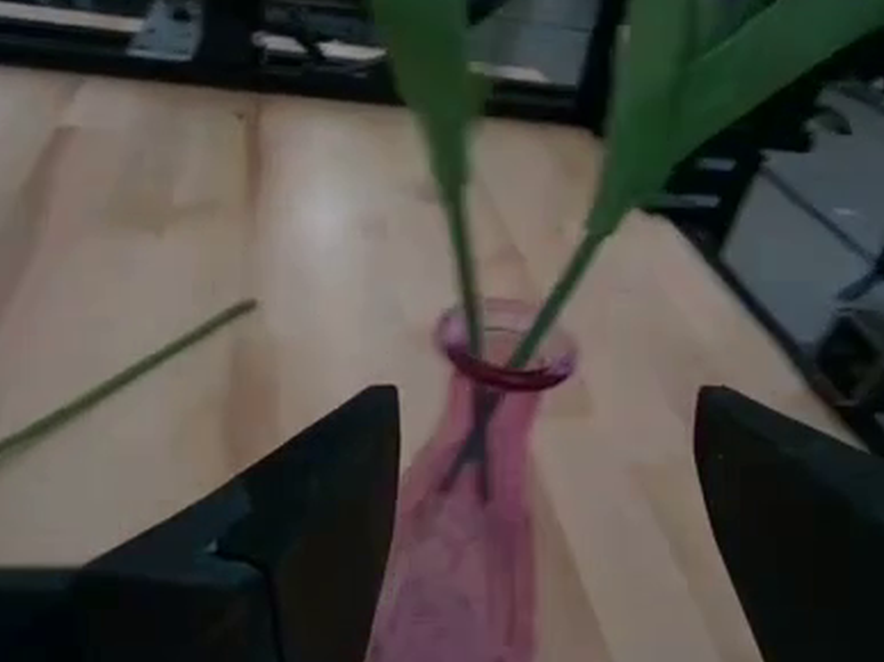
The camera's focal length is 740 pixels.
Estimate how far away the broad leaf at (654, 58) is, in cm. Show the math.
Actual span ≈ 1.5 cm
Edges: (616, 52), (686, 63)
Apparent span = √((686 − 616)² + (63 − 52)²) = 71 px
Distance = focal length × actual span ÷ apparent span = 740 × 1.5 ÷ 71 = 15.6 cm
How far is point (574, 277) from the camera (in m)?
0.183
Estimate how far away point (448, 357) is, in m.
0.176
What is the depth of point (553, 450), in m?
0.368
